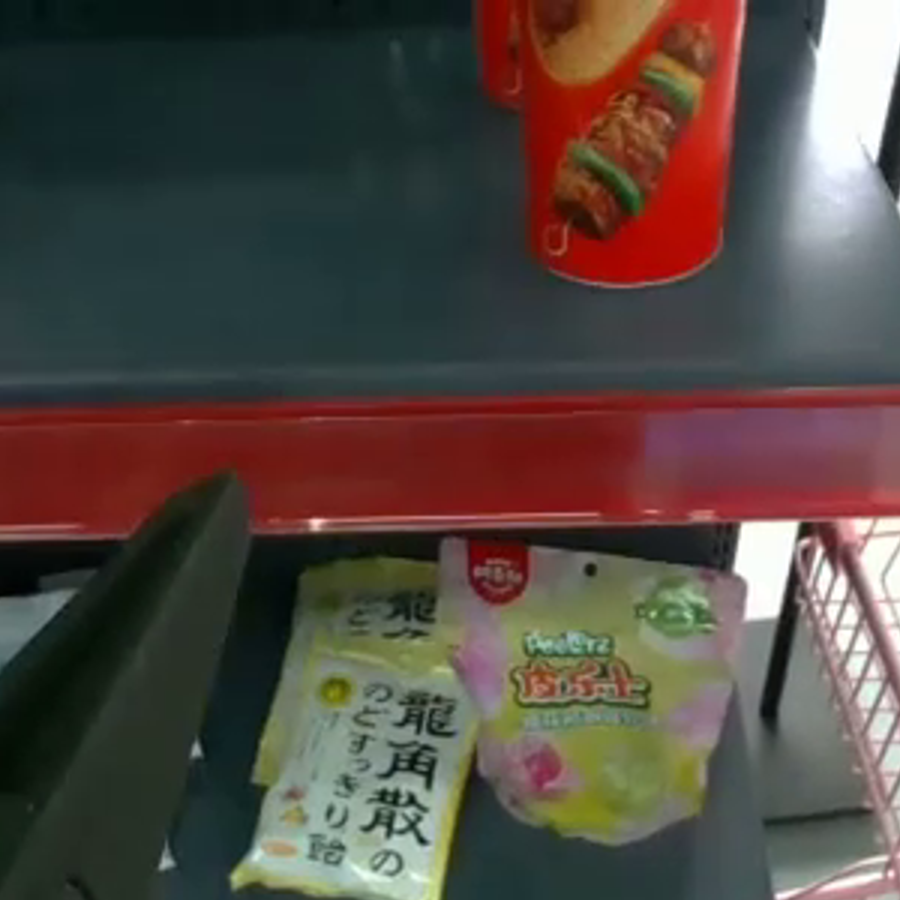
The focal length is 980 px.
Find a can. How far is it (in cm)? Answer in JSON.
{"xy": [631, 61], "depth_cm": 26.6}
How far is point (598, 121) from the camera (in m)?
0.279
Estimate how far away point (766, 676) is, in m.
1.207
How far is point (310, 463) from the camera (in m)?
0.292
